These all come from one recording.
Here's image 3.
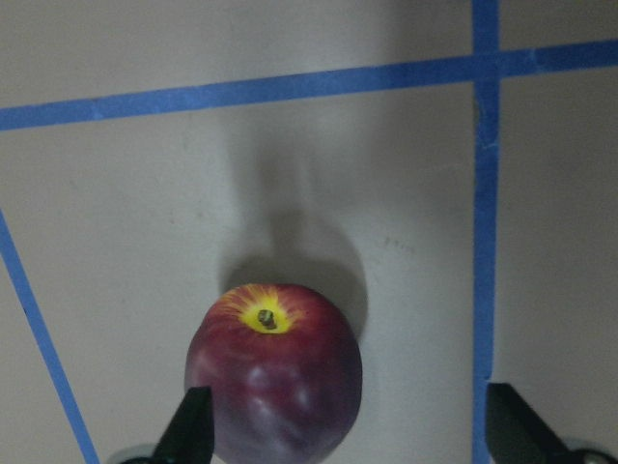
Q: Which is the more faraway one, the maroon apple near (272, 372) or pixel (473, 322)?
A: pixel (473, 322)
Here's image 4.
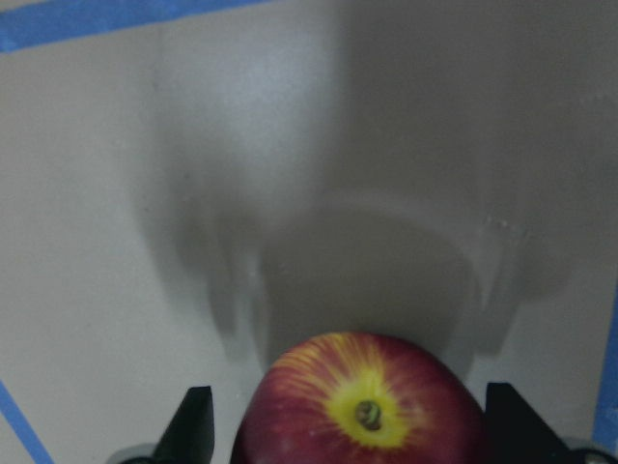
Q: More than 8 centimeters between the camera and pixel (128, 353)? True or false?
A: True
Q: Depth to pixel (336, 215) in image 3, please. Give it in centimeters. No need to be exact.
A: It's 20 centimeters away.
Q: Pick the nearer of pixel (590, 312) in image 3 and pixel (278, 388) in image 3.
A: Pixel (278, 388) in image 3 is closer to the camera.
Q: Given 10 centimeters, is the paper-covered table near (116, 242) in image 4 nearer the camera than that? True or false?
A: False
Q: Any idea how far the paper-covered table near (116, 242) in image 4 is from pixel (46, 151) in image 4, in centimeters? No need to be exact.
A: It comes to 3 centimeters.
